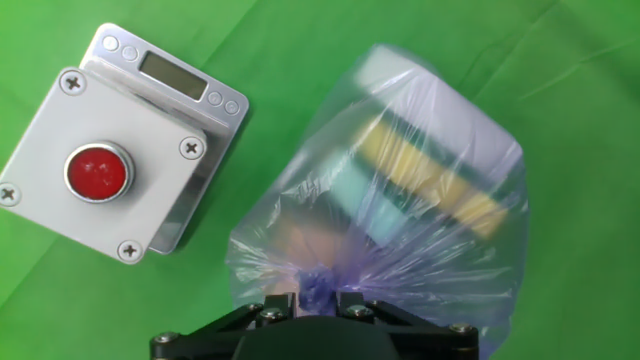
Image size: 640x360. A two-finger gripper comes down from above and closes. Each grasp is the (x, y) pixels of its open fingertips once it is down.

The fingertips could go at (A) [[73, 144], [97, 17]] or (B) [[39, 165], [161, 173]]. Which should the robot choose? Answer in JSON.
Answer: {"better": "B", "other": "finger_hits_object"}

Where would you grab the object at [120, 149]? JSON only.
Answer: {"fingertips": [[70, 124], [134, 214]]}

